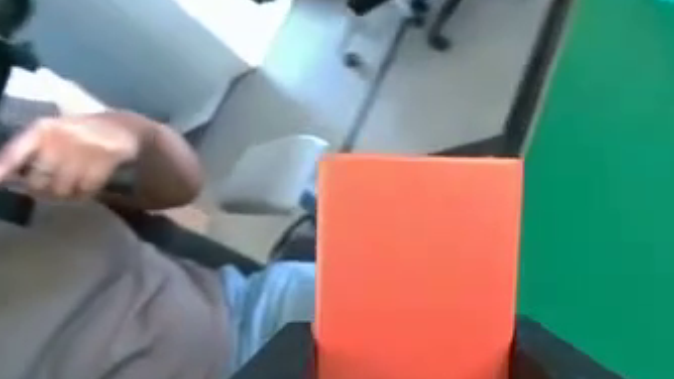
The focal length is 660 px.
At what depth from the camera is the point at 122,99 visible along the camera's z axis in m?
3.70

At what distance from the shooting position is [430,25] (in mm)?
2416

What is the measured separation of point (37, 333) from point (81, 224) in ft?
0.37

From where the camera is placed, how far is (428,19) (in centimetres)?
247.3

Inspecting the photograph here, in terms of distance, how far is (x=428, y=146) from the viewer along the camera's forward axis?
6.339 ft

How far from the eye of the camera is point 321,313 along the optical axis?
9.8 centimetres

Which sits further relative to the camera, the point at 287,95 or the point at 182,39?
the point at 182,39

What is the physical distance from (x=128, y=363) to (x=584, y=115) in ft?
1.53

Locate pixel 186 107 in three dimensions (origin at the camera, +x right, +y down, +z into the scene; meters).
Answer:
(-0.836, -0.450, 3.764)

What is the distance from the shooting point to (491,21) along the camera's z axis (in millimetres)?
2114

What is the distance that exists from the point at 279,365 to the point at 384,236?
0.081ft

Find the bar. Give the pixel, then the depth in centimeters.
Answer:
(412,349), 9.7 centimeters

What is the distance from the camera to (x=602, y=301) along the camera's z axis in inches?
10.04

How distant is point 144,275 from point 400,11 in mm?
2241

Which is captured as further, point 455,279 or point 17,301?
point 17,301

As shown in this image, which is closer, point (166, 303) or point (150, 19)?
point (166, 303)

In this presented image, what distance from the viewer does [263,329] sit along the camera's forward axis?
70.0 centimetres

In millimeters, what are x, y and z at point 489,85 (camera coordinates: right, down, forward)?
(434, -293, 1890)
